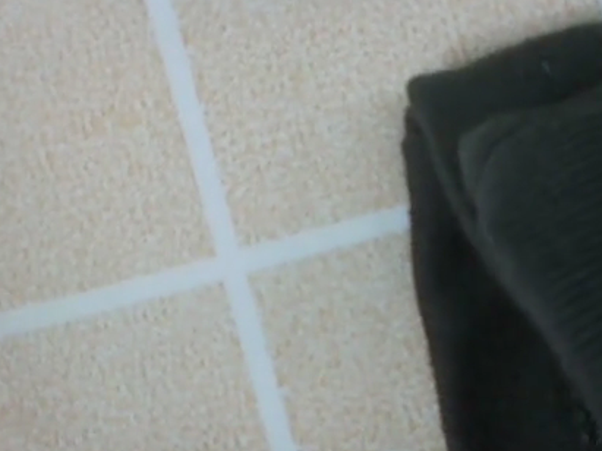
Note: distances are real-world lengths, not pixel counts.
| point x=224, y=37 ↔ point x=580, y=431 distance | 5.5 centimetres |
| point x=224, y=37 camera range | 13.9 centimetres |
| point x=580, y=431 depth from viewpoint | 13.4 centimetres |
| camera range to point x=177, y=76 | 13.9 centimetres |
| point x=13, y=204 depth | 14.0 centimetres |
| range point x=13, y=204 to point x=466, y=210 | 4.7 centimetres |
